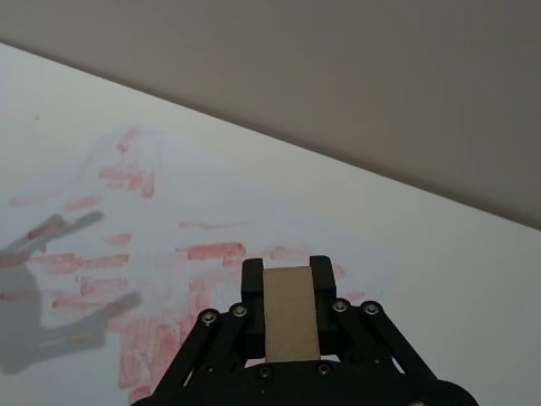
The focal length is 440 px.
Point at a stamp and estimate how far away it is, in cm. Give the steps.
Pixel: (290, 312)
Endpoints: (264, 315), (315, 312)
Span in pixels = √((315 − 264)² + (315 − 312)²) = 51 px
True span ≈ 1.7 cm
Distance from the camera = focal length × true span / span in pixels = 440 × 1.7 / 51 = 14.7 cm
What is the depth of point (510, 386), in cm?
25.6
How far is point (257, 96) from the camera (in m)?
0.419
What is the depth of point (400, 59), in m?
0.321
